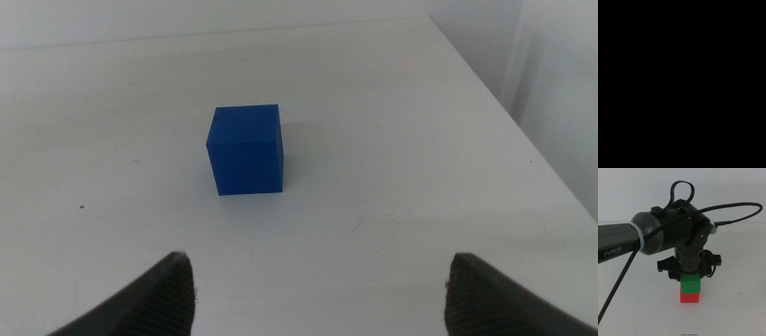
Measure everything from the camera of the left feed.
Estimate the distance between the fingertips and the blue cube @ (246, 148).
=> 19.5 centimetres
